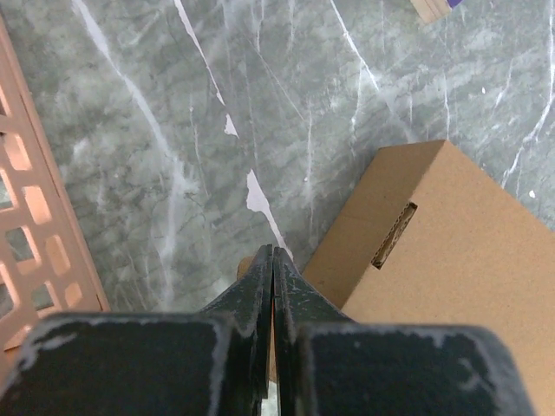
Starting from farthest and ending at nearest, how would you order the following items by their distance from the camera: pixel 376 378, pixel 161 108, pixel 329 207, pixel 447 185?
pixel 329 207 > pixel 161 108 > pixel 447 185 > pixel 376 378

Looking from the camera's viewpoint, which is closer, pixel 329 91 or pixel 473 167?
pixel 473 167

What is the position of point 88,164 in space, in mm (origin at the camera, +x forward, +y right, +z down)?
(154, -86, -21)

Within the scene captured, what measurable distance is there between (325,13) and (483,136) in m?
0.118

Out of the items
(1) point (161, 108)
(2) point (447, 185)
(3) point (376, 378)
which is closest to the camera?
(3) point (376, 378)

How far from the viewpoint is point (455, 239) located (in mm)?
142

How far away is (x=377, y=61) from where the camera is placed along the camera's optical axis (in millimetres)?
181

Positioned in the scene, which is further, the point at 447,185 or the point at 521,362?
the point at 521,362

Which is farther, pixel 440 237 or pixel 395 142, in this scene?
pixel 395 142

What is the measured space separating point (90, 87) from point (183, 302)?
11.0 centimetres

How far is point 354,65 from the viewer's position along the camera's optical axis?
0.584 feet

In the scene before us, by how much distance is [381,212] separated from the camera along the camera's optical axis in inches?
5.81

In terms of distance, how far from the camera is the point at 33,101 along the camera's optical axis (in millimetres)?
146

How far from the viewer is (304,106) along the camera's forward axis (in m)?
0.175

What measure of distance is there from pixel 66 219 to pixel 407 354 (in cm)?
15.3

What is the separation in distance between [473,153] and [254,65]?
13.9cm

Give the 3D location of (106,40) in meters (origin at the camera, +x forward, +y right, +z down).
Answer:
(0.150, -0.076, -0.076)

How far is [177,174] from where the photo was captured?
0.537 ft

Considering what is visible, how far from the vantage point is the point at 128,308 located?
0.544 feet

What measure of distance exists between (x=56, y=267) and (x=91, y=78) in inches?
3.29

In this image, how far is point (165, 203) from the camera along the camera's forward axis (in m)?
0.164

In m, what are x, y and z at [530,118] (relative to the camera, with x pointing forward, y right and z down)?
(0.209, 0.158, -0.057)

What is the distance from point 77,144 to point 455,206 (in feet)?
0.549
